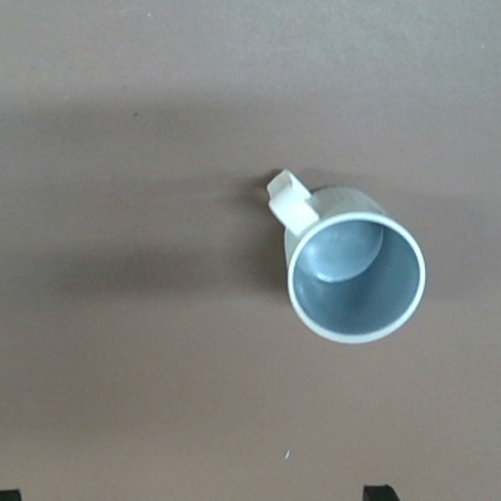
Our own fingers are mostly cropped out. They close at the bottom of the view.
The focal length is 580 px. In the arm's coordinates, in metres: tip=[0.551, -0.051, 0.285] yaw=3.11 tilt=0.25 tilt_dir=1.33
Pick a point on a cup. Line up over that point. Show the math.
Cup: at (354, 261)
Going straight down, the gripper lands at: (235, 226)
Gap right in the image ≈ 0.091 m
Gap up in the image ≈ -0.026 m
Image right, in the arm's axes = (cos(yaw), sin(yaw)) = (cos(3.11), sin(3.11)) = (-1.000, 0.032)
Image up, in the arm's axes = (-sin(yaw), cos(yaw)) = (-0.032, -1.000)
Move = gap right × image right + gap up × image up = 0.091 × (-1.000, 0.032) + (-0.026) × (-0.032, -1.000) = (-0.090, 0.029) m
Target = tip + move = (0.551, -0.051) + (-0.090, 0.029) = (0.461, -0.022) m
Distance to move = √((-0.090)² + 0.029²) = 0.095 m
Lined up to begin with (within 0.02 m)? 0.095 ≥ 0.02, so no
